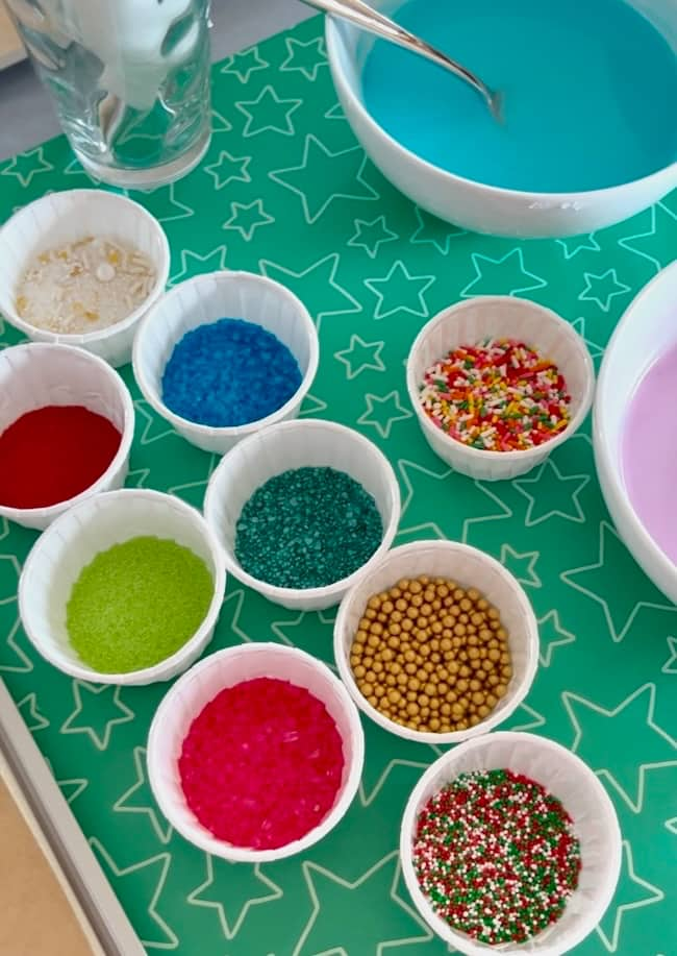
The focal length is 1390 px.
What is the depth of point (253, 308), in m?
0.467
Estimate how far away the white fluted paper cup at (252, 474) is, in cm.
44.7
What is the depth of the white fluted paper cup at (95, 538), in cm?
43.4
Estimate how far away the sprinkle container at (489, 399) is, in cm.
46.2
